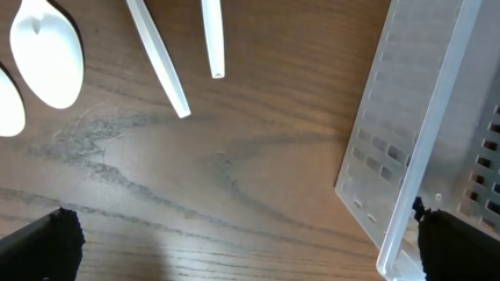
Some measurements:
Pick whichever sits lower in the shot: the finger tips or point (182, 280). point (182, 280)
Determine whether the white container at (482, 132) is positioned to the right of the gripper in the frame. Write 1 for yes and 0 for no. 1
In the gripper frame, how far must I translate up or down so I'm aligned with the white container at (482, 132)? 0.081 m down
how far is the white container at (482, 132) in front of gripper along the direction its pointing roughly 0.178 m
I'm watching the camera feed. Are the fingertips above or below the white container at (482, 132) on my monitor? below
